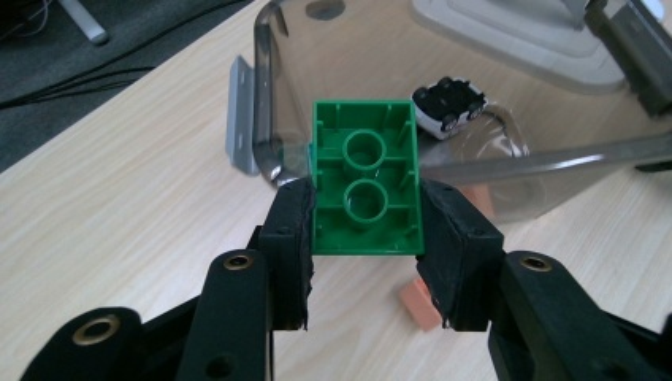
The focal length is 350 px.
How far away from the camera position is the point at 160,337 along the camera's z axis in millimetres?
64

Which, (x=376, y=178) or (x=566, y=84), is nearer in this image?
(x=376, y=178)

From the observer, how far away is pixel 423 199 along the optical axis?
98 millimetres

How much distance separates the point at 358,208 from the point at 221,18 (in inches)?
61.82

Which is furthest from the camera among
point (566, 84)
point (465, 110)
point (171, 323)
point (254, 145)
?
point (566, 84)

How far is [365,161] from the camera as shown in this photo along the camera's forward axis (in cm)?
12.3

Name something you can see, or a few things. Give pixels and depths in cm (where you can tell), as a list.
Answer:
- orange brick [420,305]: 23.0 cm
- green brick [365,186]: 10.4 cm
- small black-and-white toy car [449,105]: 28.4 cm
- clear plastic bin [265,96]

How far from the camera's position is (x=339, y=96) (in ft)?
1.174

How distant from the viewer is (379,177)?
0.116 meters

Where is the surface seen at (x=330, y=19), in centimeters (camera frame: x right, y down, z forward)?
(-0.7, -20.9, 42.0)

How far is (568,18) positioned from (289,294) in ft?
1.474

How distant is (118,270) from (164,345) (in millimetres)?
274

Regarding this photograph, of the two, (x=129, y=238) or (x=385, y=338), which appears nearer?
(x=385, y=338)

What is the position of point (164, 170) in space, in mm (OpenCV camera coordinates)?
(-166, -20, 332)

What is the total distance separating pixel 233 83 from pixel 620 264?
12.39 inches

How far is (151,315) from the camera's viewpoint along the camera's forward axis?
27.0cm

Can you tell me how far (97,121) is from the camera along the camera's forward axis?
1.211ft

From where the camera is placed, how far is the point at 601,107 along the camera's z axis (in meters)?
0.330
